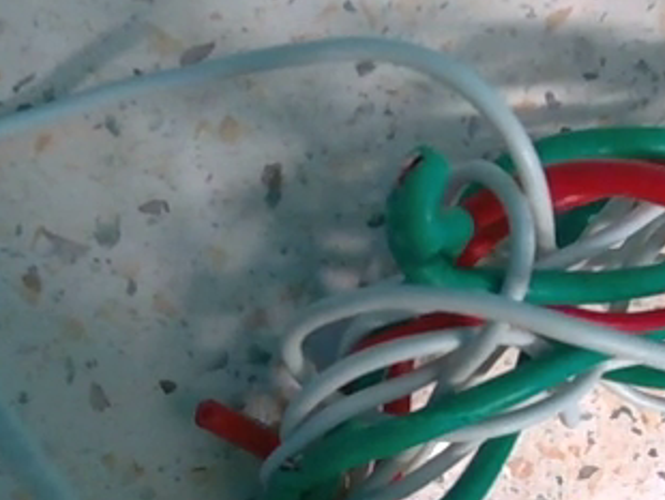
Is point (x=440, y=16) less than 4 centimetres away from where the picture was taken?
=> no
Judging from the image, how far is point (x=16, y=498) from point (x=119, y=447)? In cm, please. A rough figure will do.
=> 1 centimetre
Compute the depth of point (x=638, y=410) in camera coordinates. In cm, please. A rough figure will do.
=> 11 centimetres
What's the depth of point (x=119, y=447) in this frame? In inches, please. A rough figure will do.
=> 3 inches
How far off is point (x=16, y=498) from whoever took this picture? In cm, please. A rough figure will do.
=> 8 centimetres
